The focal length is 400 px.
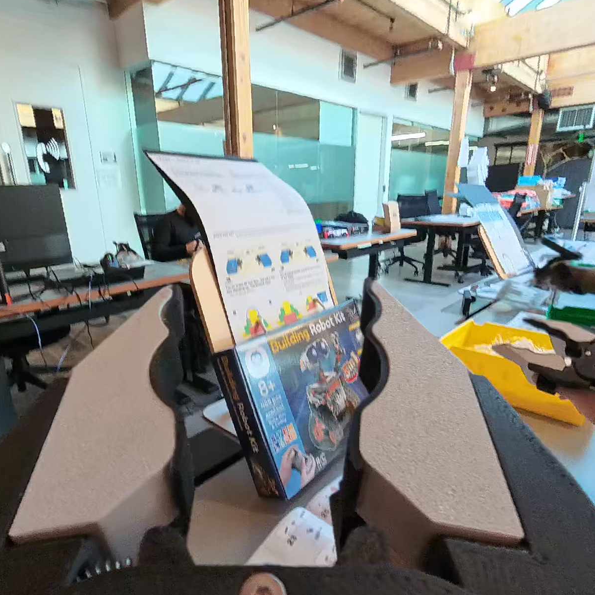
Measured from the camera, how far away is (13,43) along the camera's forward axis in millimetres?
3693

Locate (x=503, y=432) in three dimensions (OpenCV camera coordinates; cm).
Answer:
(3.9, 2.7, 7.8)

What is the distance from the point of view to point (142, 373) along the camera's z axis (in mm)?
89

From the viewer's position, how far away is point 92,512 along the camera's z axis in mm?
60

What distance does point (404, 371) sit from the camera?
0.303 ft

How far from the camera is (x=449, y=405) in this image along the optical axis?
3.28 inches

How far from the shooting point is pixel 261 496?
1.841ft

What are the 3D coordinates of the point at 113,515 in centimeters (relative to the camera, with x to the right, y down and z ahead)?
(-2.9, 3.5, 6.0)

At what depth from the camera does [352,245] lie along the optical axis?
2926 millimetres

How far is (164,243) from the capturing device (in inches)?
114.74

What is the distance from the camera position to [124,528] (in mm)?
61

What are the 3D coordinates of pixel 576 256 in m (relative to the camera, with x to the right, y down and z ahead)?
(0.961, -0.130, 1.456)
